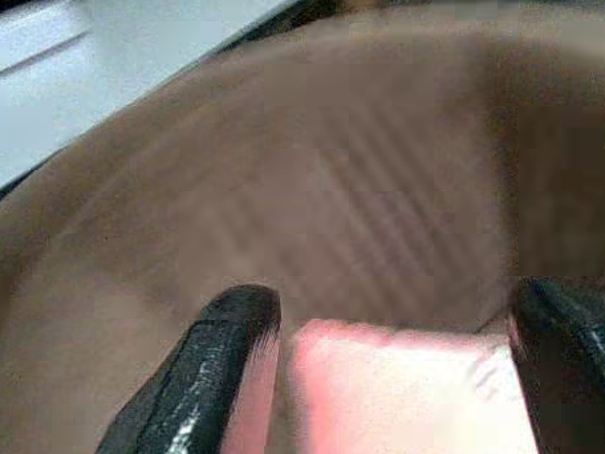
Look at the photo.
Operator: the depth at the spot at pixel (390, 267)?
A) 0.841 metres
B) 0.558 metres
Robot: B) 0.558 metres
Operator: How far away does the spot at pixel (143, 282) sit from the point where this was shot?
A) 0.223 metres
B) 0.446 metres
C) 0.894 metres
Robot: B) 0.446 metres
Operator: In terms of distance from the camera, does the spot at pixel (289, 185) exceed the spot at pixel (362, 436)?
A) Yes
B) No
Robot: A) Yes
